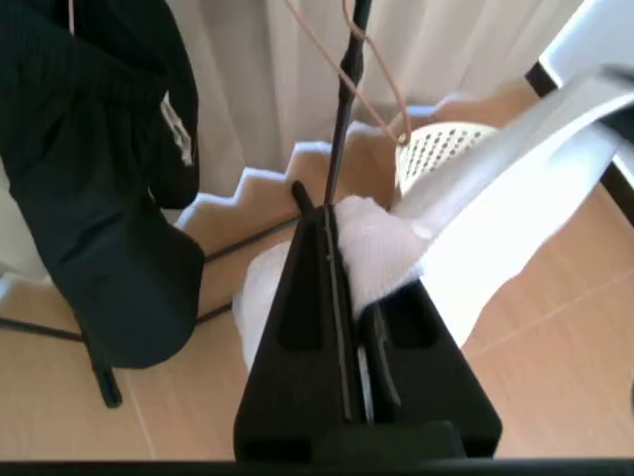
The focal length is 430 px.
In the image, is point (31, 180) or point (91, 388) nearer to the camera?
point (31, 180)

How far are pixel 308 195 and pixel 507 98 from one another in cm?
84.6

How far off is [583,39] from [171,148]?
141.0 centimetres

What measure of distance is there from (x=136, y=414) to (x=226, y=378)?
0.262 metres

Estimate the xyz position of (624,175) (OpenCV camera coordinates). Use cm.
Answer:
(100.3, -20.6, 144.0)

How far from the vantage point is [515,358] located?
1.318m

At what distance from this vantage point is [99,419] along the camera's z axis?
3.903 feet

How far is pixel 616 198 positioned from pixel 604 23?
1.858ft

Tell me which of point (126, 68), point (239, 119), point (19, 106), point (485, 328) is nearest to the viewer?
point (19, 106)

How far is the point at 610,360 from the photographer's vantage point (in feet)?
4.367

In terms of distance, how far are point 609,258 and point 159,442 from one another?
149.9 centimetres

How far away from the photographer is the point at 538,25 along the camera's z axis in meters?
1.349

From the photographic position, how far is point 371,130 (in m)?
1.502

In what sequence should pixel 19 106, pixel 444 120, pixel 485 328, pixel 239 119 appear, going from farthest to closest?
1. pixel 444 120
2. pixel 485 328
3. pixel 239 119
4. pixel 19 106

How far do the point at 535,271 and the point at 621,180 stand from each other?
42.7cm

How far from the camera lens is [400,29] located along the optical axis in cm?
106.1

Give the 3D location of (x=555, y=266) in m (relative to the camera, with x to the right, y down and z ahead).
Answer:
(0.768, 0.091, 1.421)

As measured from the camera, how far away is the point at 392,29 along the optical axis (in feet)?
3.466

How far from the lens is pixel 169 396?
1.222 m

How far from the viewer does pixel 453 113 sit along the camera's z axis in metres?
1.585

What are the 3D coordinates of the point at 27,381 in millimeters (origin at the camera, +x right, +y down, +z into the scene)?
(-830, 410, 1215)

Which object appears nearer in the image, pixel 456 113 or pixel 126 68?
pixel 126 68

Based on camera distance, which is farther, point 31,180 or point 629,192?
point 629,192
